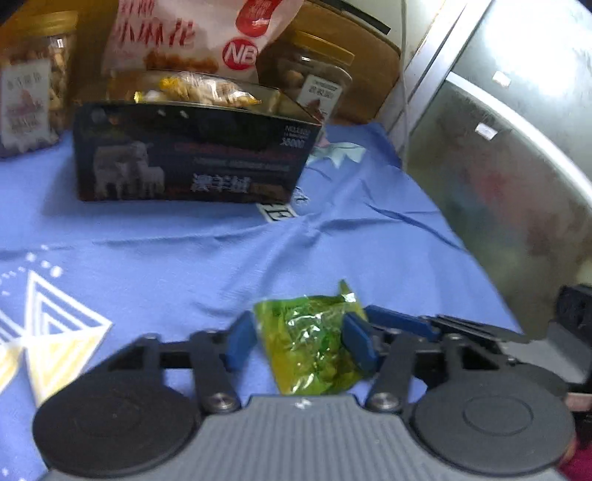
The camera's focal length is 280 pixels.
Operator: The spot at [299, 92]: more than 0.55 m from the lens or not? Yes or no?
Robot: No.
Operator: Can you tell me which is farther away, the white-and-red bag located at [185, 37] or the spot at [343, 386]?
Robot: The white-and-red bag located at [185, 37].
